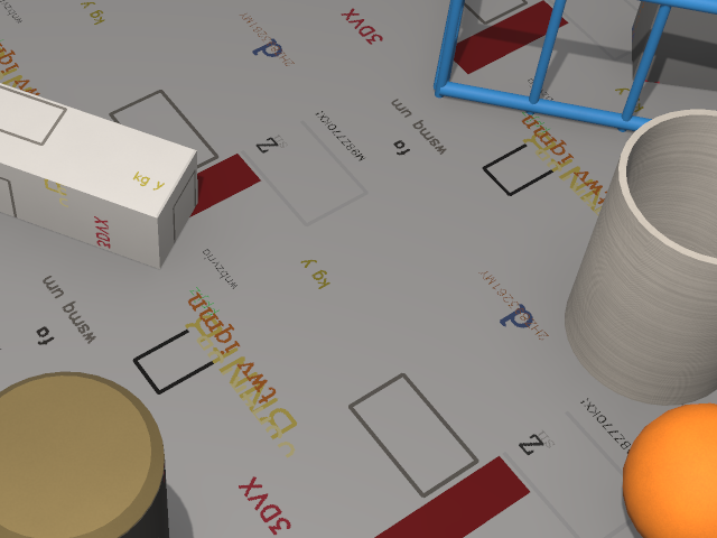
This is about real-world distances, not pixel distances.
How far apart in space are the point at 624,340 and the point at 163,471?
0.744 ft

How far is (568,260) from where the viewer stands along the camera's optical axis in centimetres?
65.8

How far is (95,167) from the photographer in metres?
0.616

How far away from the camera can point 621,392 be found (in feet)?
2.023

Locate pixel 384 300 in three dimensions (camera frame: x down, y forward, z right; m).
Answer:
(0.014, 0.636, 0.012)

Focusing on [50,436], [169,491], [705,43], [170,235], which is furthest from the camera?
[705,43]

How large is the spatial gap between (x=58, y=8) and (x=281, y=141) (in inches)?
5.67

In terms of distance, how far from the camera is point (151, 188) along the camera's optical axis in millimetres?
612

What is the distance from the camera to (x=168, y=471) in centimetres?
57.8

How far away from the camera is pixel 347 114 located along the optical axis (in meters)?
0.699

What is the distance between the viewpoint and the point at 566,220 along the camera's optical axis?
26.46 inches

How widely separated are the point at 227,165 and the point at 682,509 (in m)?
0.271

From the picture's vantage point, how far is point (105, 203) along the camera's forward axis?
0.610 m

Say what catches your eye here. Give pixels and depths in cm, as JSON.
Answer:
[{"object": "mug", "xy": [671, 294], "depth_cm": 55.4}]

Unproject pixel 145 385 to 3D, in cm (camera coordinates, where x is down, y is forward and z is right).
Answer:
(5.0, 60.0, -9.1)

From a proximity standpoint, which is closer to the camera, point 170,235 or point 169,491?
point 169,491

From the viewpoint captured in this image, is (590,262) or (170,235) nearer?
(590,262)

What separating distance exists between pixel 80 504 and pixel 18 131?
0.242 meters
